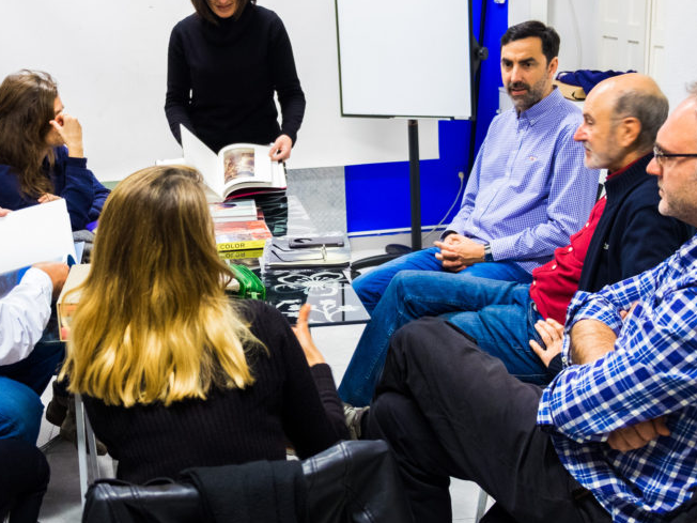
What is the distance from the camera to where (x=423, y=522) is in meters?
2.02

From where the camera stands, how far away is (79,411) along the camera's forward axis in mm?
2261

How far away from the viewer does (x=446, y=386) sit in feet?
6.42

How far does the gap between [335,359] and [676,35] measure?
1755 mm

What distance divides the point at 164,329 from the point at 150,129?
3601 mm

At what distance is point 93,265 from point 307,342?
1.80 ft

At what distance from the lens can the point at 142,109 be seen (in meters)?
5.00

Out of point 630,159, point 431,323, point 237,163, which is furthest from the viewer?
point 237,163

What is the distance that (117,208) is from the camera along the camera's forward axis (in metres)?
1.62

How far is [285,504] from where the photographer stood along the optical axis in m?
1.38

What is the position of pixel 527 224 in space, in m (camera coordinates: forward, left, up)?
(3.18, -0.58, 0.12)

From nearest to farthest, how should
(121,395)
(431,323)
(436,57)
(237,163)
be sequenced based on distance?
(121,395)
(431,323)
(237,163)
(436,57)

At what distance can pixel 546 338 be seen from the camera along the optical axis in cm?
238

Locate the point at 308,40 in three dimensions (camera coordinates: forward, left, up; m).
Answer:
(5.06, 0.21, 1.17)

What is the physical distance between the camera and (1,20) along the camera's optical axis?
477 cm

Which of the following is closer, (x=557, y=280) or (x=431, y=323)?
(x=431, y=323)

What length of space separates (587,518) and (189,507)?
30.1 inches

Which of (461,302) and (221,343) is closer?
(221,343)

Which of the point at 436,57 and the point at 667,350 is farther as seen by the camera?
the point at 436,57

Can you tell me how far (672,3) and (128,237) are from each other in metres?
2.44

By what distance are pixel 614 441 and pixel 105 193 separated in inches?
84.4

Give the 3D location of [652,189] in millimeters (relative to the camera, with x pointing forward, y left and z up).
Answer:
(2294, -707, 167)

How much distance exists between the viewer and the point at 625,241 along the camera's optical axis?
2292 mm
